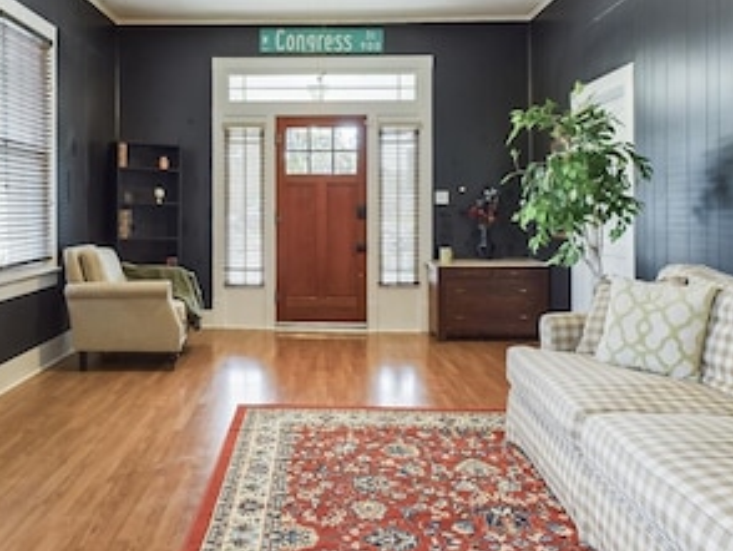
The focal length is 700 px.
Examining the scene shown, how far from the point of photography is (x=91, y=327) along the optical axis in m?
4.99

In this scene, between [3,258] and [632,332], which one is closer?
[632,332]

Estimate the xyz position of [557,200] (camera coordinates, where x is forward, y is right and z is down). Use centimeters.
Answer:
(406, 104, -44)

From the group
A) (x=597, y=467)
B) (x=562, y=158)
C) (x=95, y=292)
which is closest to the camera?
(x=597, y=467)

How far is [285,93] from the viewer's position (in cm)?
686

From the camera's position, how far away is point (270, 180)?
22.6 feet

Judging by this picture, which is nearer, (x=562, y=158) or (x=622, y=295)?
(x=622, y=295)

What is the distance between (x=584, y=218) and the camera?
409cm

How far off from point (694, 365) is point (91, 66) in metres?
5.22

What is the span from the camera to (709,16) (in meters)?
3.77

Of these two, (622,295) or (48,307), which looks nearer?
(622,295)

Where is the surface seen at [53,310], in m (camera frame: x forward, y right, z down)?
(5.23, -2.45, 0.26)

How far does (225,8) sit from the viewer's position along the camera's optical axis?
20.6ft

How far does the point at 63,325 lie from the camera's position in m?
5.44

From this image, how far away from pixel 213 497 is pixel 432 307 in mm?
4176

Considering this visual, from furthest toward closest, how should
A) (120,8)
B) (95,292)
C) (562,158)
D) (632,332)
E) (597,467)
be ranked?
(120,8) > (95,292) > (562,158) > (632,332) > (597,467)

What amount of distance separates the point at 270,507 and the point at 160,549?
49cm

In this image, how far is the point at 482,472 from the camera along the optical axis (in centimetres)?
334

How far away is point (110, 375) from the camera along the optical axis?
4.99 metres

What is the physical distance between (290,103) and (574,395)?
484cm

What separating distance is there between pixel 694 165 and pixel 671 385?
161 cm

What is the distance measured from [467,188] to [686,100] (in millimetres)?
3096

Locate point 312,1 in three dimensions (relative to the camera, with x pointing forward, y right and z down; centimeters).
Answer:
(613, -51, -249)
